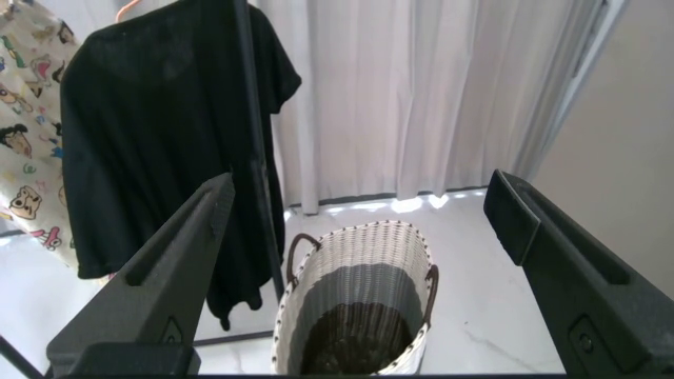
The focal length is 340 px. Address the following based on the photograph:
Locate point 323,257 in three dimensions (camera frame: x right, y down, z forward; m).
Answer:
(-0.030, 0.182, 0.923)

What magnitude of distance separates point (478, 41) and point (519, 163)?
2.274 feet

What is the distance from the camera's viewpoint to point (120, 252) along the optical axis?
51.9 centimetres

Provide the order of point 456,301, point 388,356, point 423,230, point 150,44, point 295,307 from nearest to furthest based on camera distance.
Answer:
point 150,44
point 295,307
point 388,356
point 456,301
point 423,230

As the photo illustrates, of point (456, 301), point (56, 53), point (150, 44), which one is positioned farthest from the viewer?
point (456, 301)

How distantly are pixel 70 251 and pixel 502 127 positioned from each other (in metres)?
1.742

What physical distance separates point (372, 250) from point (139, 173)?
2.184 ft

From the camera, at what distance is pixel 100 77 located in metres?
0.446

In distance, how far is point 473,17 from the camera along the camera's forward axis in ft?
4.297

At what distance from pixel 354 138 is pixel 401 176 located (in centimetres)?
32.1

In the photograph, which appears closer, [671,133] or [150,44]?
[150,44]

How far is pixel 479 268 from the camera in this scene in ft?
4.637

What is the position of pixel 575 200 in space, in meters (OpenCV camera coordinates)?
(0.874, 0.039, 1.223)

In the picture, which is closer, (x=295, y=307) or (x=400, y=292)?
(x=295, y=307)

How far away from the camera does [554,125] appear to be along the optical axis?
5.037ft

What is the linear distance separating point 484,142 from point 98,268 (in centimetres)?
167.9

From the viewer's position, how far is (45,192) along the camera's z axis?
1.809ft

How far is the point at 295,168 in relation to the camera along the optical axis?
1572 mm

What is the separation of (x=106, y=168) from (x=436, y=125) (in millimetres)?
1396

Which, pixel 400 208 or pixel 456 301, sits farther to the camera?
pixel 400 208

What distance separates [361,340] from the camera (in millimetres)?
1065

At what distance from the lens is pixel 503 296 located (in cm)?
129.7

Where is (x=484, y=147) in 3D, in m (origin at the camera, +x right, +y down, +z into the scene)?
(0.764, -0.215, 1.731)
